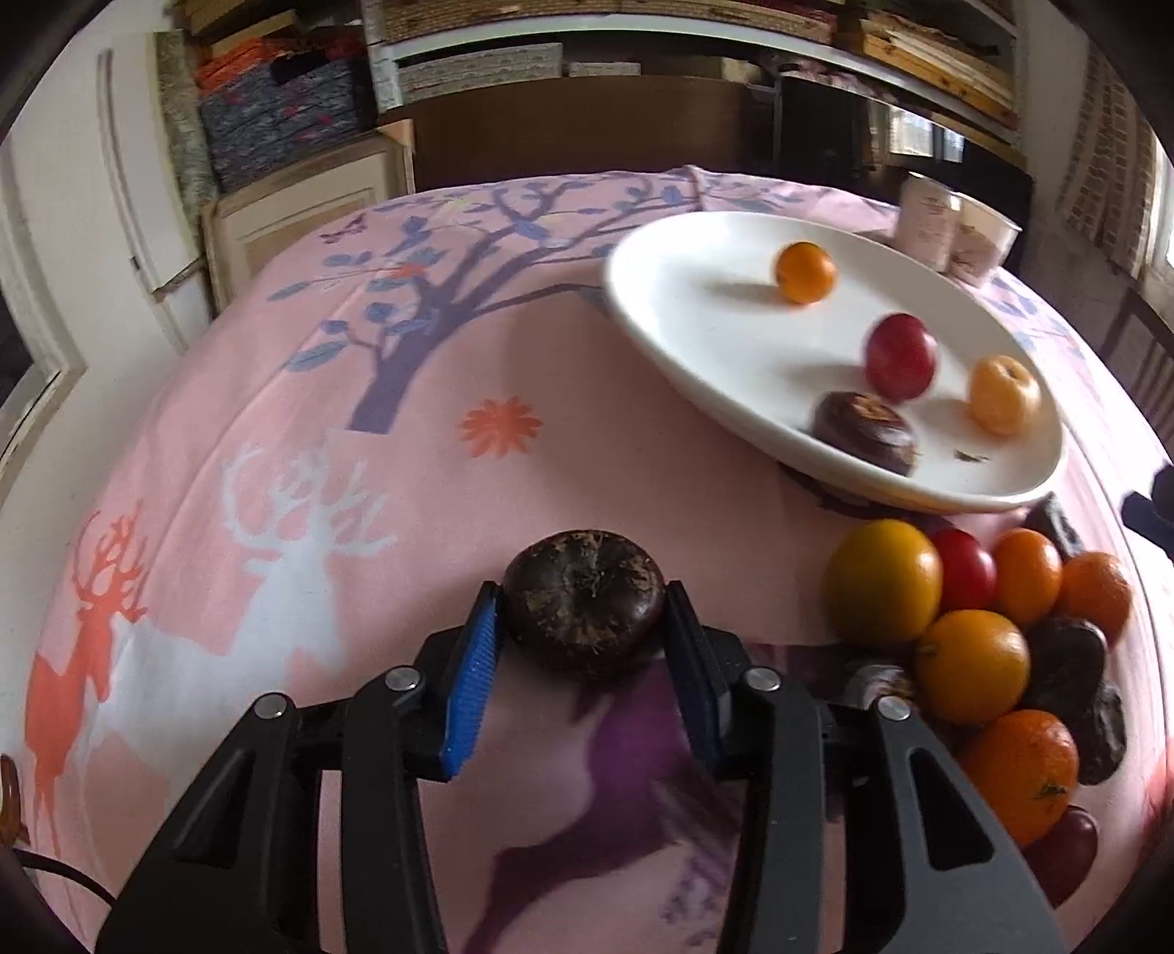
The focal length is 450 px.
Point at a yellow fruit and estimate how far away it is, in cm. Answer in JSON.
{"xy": [882, 581], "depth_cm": 9.4}
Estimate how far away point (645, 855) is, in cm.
8.3
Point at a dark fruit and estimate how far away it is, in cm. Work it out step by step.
Location: (585, 594)
Opposite edges: (503, 583), (657, 618)
Apparent size = √((657 − 503)² + (618 − 583)²) = 158 px
Actual size ≈ 3.9 cm
Depth = focal length × actual size ÷ apparent size = 450 × 3.9 ÷ 158 = 11.1 cm
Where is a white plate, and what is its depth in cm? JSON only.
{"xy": [690, 282], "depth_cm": 22.9}
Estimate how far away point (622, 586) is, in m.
0.105
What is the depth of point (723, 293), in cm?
22.9
